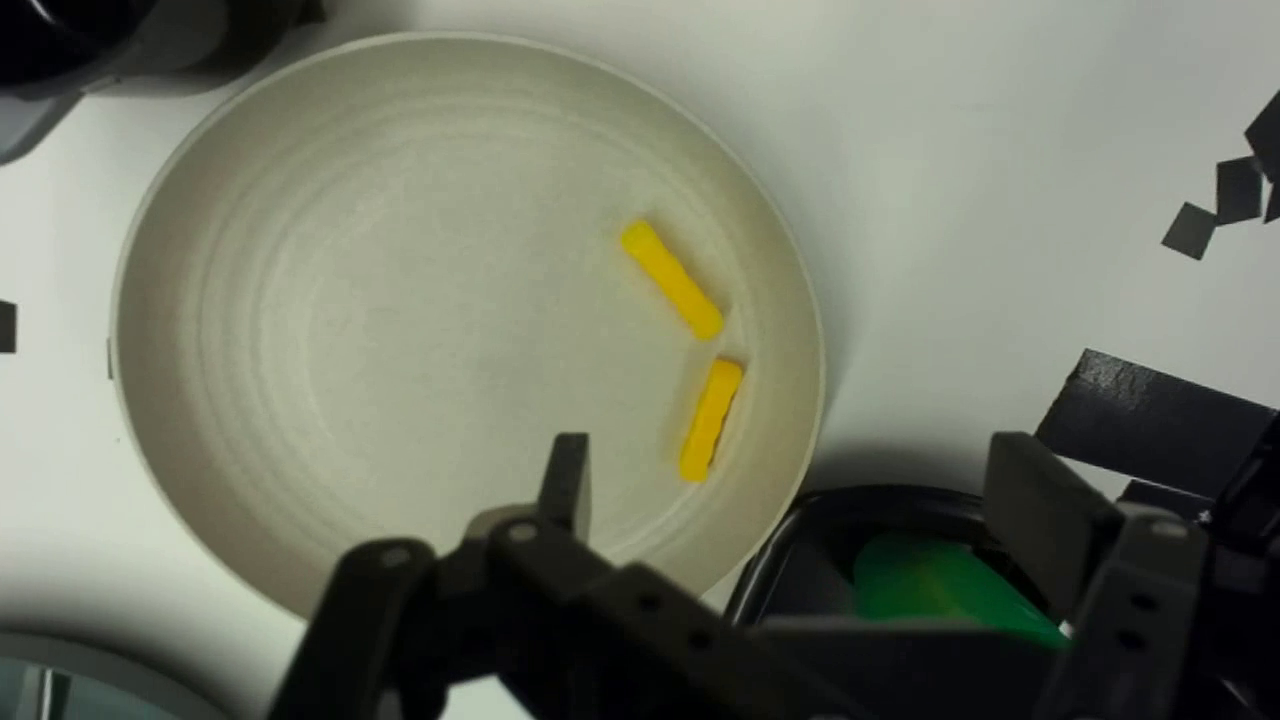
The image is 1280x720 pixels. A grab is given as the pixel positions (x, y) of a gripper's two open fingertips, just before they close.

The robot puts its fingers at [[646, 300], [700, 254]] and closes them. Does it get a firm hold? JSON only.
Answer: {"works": true}

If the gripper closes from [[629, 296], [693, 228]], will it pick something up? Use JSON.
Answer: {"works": true}

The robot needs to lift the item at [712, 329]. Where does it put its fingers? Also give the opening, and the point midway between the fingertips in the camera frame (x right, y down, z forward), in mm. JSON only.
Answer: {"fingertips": [[638, 304], [709, 251]], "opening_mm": 33, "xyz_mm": [12, -32, 278]}

